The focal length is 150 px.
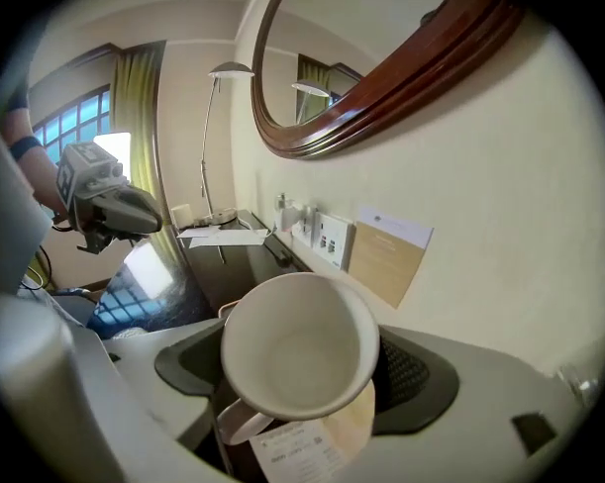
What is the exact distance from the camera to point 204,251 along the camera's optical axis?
0.398 meters

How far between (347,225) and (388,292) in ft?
0.378

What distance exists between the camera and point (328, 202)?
26.0 cm

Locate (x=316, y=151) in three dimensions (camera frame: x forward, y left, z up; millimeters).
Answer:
(230, -24, 150)

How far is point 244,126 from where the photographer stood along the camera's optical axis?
67.5 cm

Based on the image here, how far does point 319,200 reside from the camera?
0.281m

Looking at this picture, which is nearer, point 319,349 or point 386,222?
point 319,349

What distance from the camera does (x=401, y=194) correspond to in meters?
0.150

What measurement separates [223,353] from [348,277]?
221mm

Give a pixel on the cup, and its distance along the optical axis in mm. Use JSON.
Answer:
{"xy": [297, 343], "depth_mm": 95}

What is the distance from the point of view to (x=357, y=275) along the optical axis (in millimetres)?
231

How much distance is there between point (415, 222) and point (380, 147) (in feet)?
0.324

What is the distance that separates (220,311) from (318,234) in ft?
0.732

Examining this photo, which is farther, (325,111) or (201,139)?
(201,139)

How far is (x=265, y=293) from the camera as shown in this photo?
0.102 metres

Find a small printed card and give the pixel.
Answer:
[299, 463]

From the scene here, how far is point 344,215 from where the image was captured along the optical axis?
0.235 meters

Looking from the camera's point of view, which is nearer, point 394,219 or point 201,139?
point 394,219

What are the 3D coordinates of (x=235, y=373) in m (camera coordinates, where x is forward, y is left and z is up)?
(0.063, 0.038, -0.075)
